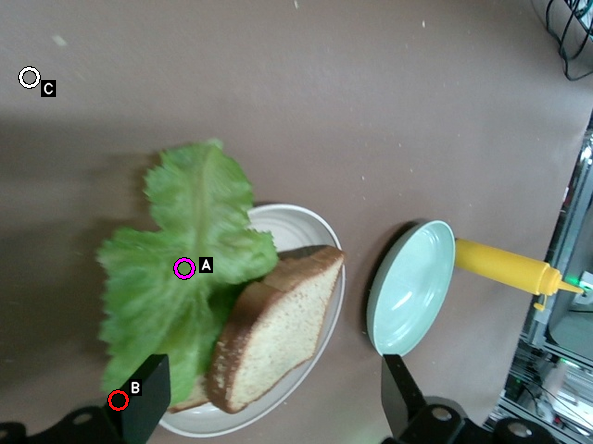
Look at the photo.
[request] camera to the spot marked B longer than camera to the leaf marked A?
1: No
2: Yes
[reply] 1
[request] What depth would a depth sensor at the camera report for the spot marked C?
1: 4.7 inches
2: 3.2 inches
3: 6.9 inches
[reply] 3
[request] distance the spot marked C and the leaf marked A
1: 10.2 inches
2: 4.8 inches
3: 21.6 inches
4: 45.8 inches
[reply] 2
